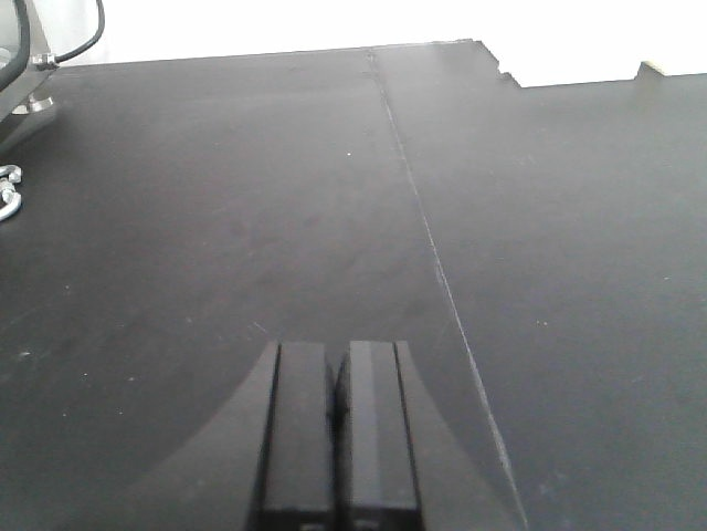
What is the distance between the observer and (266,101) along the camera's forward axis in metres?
0.631

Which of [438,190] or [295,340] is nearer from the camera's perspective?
[295,340]

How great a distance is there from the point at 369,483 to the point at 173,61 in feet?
2.592

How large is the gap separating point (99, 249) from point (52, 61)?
14.48 inches

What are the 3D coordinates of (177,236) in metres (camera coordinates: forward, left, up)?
(0.411, 0.123, 0.004)

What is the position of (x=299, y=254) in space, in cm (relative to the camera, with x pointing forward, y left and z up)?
(38.2, 2.9, -1.0)

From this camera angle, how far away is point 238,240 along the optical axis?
40.2 centimetres

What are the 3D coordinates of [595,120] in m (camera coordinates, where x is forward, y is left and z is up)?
(0.527, -0.244, 0.116)

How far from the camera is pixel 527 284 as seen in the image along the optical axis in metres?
0.341

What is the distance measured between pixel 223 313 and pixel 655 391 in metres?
0.238

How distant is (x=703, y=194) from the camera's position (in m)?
0.412

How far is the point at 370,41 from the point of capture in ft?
2.538

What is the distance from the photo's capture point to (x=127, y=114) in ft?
2.024

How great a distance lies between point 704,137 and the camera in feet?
1.593

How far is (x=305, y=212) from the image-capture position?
1.403ft

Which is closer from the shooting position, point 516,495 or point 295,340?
point 516,495

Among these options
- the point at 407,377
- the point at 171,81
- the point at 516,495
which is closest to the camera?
the point at 407,377

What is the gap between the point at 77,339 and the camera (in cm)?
32.3

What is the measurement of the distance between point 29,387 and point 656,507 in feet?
1.004

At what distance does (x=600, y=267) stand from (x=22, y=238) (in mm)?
413

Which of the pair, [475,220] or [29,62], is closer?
[475,220]

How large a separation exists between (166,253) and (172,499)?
34.4cm

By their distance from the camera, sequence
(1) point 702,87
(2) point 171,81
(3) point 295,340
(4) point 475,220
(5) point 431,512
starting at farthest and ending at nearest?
1. (2) point 171,81
2. (1) point 702,87
3. (4) point 475,220
4. (3) point 295,340
5. (5) point 431,512
